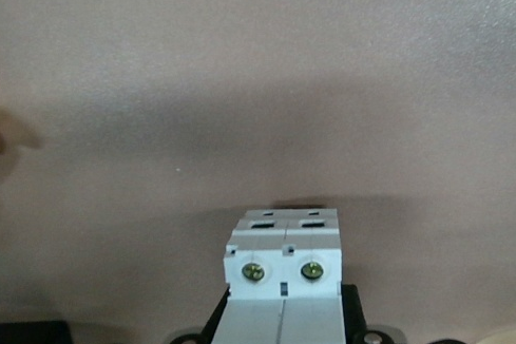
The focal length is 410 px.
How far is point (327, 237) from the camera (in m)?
0.14
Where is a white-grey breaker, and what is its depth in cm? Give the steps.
Location: (283, 299)
Opposite edges: (223, 308), (342, 308)
Apparent size = 342 − 223 = 119 px
Real size ≈ 3.8 cm
Distance = focal length × real size ÷ apparent size = 410 × 3.8 ÷ 119 = 13.1 cm
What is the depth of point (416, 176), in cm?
17.0
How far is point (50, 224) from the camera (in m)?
0.19
